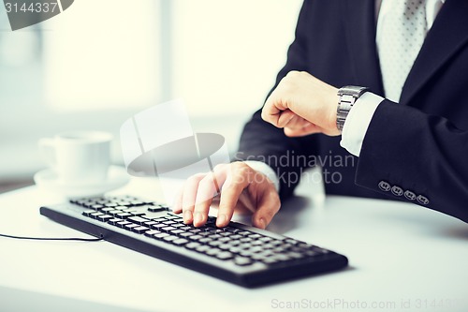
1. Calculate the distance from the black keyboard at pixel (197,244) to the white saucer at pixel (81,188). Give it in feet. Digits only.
1.3
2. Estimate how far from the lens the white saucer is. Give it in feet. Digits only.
4.6
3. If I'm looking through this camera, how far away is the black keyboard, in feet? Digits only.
3.5
